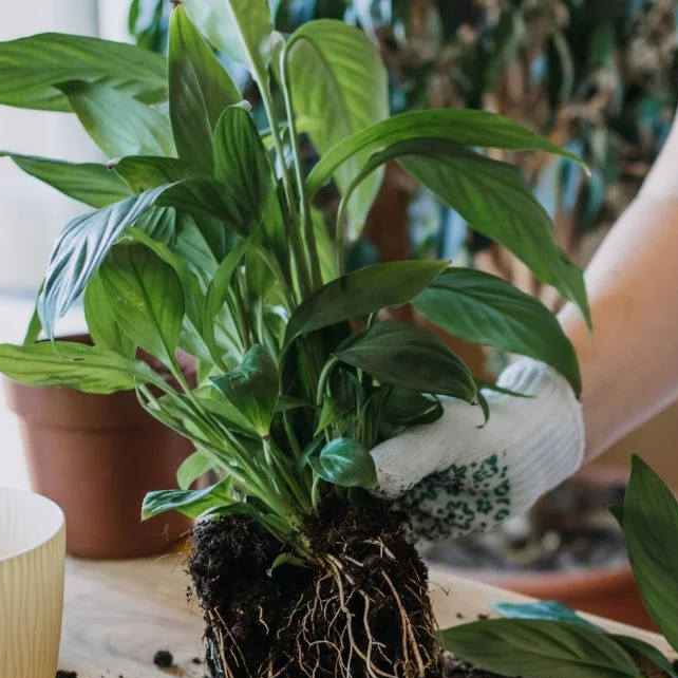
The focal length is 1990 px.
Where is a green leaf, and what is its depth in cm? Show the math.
Position in the image: (434, 128)
Edges: (324, 153), (578, 157)
Size in pixels = √((578 − 324)² + (157 − 153)²) = 254 px
Physical size ≈ 12.8 cm
Distance = focal length × physical size ÷ size in pixels = 1990 × 12.8 ÷ 254 = 100.3 cm
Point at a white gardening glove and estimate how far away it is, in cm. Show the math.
Position in the image: (486, 455)
Edges: (399, 504), (579, 405)
Size in pixels = √((579 − 399)² + (504 − 405)²) = 205 px
Physical size ≈ 11.6 cm
Distance = focal length × physical size ÷ size in pixels = 1990 × 11.6 ÷ 205 = 112.6 cm
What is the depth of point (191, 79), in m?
0.98
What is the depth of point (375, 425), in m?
1.06
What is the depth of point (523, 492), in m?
1.14
